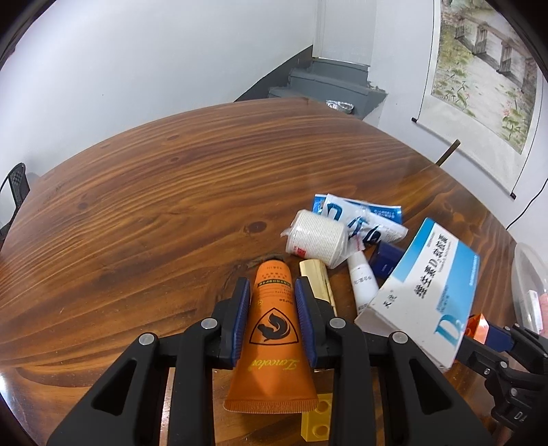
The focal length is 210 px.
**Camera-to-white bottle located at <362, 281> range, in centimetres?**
14.2 cm.

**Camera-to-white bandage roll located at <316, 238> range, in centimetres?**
15.0 cm.

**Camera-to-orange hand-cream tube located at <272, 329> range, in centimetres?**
9.3 cm.

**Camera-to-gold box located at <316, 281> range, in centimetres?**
13.7 cm.

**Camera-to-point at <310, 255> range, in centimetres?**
15.6 cm.

